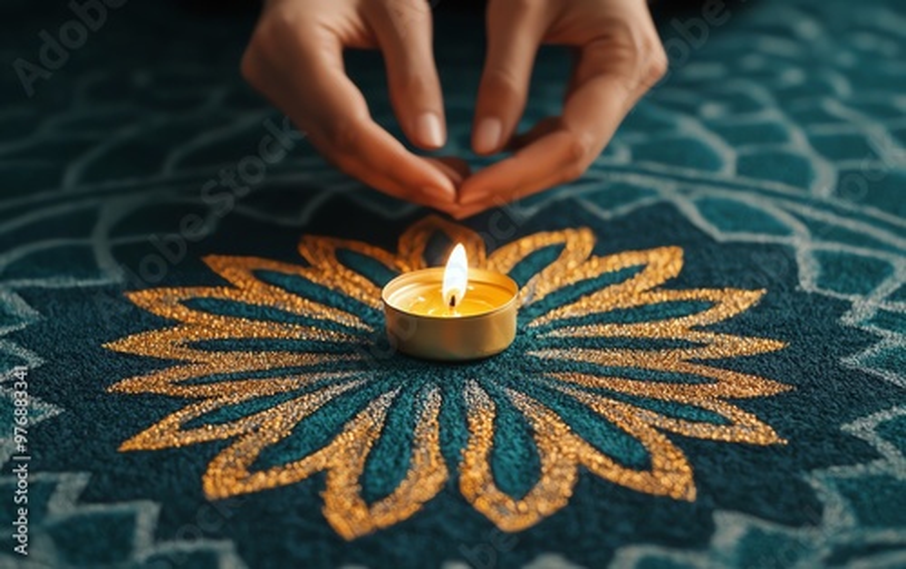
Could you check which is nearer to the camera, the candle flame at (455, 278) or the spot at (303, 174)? the candle flame at (455, 278)
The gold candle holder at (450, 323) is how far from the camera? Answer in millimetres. 490 millimetres
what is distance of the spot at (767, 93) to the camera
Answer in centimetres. 74.4 centimetres
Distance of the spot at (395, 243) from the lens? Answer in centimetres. 58.2 centimetres
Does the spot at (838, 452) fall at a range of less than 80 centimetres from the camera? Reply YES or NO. YES
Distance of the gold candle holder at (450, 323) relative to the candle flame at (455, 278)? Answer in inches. 0.9 inches
